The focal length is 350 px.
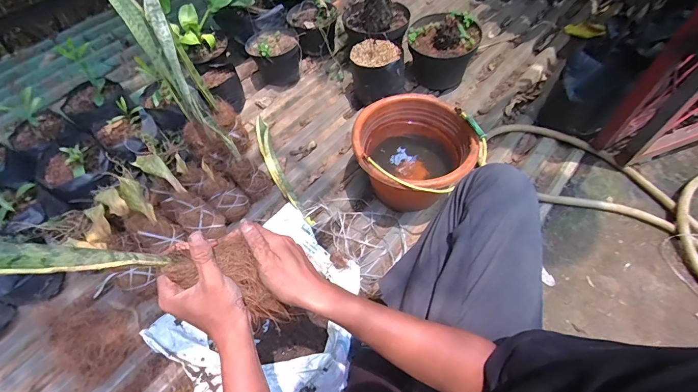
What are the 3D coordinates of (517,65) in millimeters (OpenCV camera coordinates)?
(588, -455, 1221)

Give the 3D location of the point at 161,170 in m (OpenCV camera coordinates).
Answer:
(-0.424, -0.058, 0.792)

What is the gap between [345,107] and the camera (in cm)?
113.6

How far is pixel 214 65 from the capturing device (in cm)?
106.7

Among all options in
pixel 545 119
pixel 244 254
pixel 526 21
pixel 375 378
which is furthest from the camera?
pixel 526 21

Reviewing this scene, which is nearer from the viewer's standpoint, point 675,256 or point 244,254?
point 244,254

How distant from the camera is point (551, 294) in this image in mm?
761

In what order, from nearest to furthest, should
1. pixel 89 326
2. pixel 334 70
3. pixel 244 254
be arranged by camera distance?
pixel 244 254, pixel 89 326, pixel 334 70

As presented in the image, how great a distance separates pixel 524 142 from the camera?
38.82 inches

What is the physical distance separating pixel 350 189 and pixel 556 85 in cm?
67.6

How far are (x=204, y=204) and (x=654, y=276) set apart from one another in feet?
3.371

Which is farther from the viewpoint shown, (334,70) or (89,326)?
(334,70)

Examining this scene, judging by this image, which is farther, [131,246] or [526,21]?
[526,21]

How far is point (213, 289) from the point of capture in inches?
14.61

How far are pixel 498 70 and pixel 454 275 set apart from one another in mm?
951

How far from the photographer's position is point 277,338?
716 millimetres

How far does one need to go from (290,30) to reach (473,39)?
1.969 ft

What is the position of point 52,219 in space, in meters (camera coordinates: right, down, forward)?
(-0.689, 0.055, 0.815)

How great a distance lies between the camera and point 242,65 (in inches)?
48.23

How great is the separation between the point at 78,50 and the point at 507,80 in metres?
1.589

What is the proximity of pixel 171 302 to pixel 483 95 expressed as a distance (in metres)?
1.101

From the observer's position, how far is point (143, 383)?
2.305 feet

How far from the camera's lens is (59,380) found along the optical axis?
711mm
